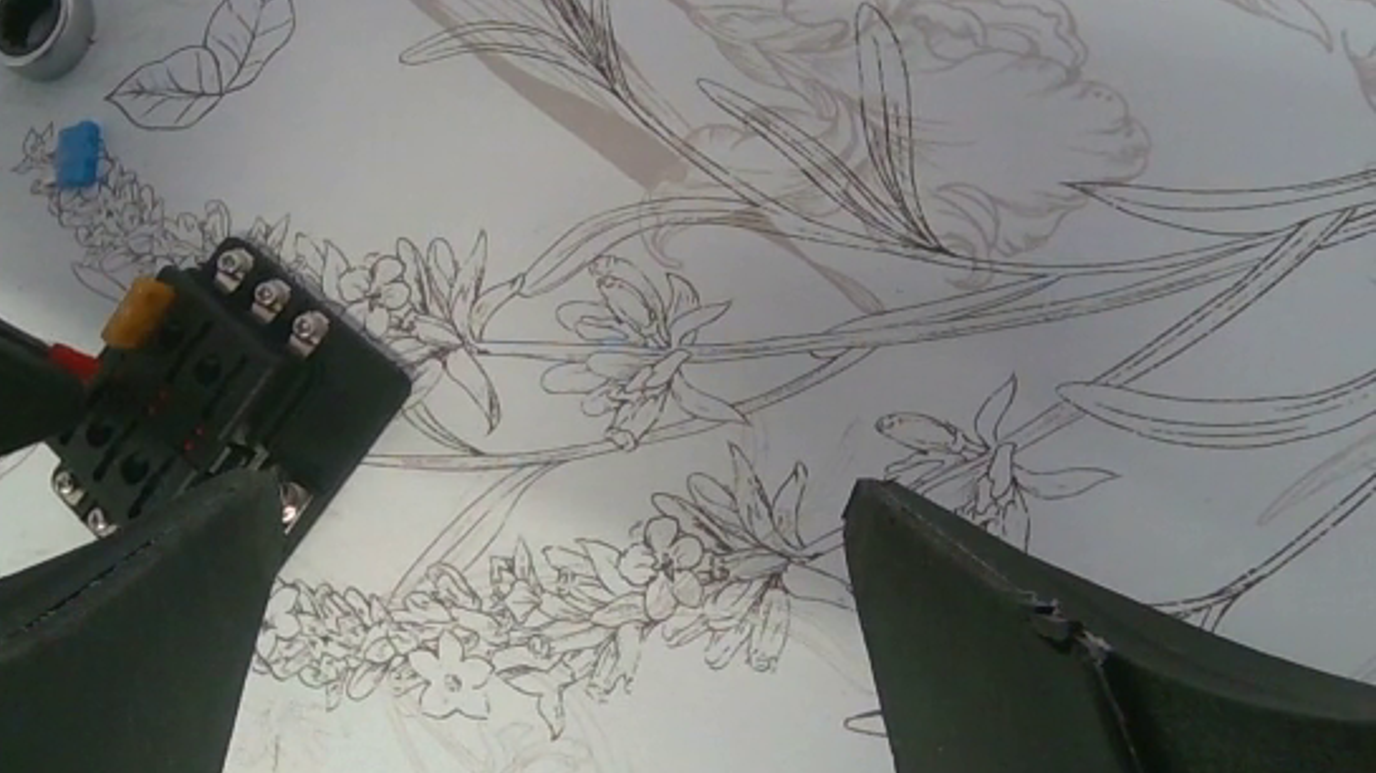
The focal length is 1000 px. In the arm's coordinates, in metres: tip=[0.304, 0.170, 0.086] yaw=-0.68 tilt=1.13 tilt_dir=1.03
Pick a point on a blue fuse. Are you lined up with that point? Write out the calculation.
Blue fuse: pixel (82, 140)
Going straight down, the gripper lands at: (652, 538)
Gap right in the picture ≈ -0.168 m
Gap up in the picture ≈ 0.119 m
Picture right, in the arm's axes = (cos(yaw), sin(yaw)) = (cos(-0.68), sin(-0.68)) = (0.778, -0.629)
Picture up, in the arm's axes = (-sin(yaw), cos(yaw)) = (0.629, 0.778)
Move = gap right × picture right + gap up × picture up = -0.168 × (0.778, -0.629) + 0.119 × (0.629, 0.778) = (-0.056, 0.198) m
New position = tip + move = (0.304, 0.170) + (-0.056, 0.198) = (0.248, 0.368) m
Length of the move = √((-0.056)² + 0.198²) = 0.206 m
Lined up (within 0.02 m)? 0.206 ≥ 0.02, so no
